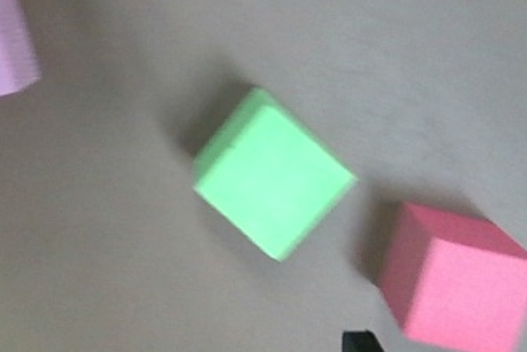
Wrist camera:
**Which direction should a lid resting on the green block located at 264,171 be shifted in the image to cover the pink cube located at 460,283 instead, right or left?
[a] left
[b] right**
[b] right

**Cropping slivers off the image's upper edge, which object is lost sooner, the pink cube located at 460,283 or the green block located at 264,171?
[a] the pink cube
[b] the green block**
[b] the green block

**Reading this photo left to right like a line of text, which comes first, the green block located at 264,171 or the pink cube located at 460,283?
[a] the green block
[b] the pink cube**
[a] the green block

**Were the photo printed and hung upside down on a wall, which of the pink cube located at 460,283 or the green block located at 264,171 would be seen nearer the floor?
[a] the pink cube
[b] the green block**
[b] the green block

